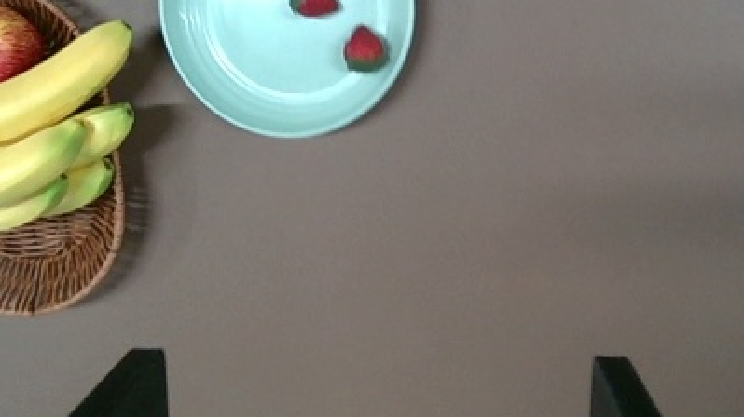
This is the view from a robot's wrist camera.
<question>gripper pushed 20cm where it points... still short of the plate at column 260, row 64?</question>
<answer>yes</answer>
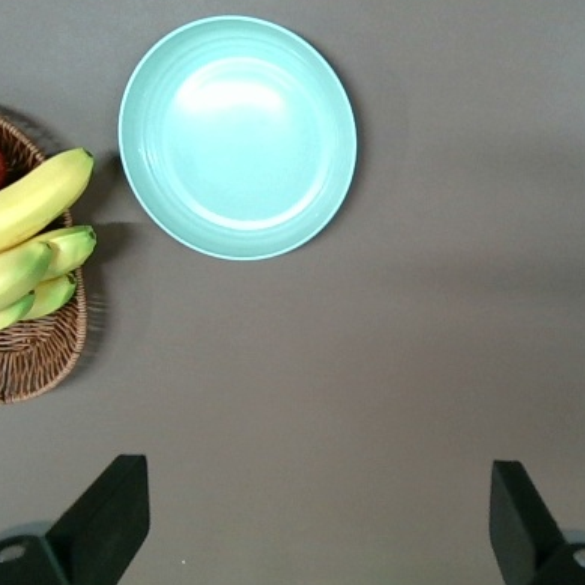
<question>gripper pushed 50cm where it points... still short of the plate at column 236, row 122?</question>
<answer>no</answer>
